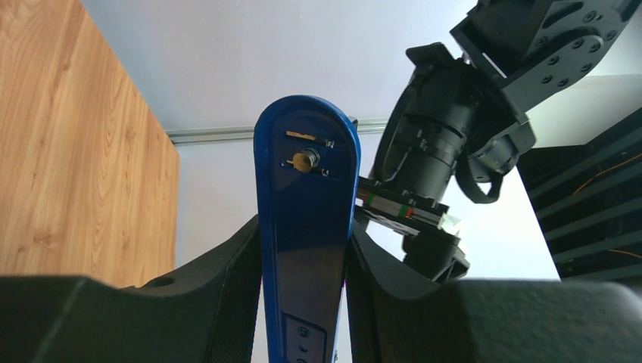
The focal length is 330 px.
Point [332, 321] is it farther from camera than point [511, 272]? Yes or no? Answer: no
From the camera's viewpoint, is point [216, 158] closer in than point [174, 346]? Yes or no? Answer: no
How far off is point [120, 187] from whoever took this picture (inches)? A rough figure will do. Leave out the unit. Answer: 20
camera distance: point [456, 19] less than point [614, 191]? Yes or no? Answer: yes
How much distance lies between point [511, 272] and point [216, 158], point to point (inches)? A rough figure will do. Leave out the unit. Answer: 32
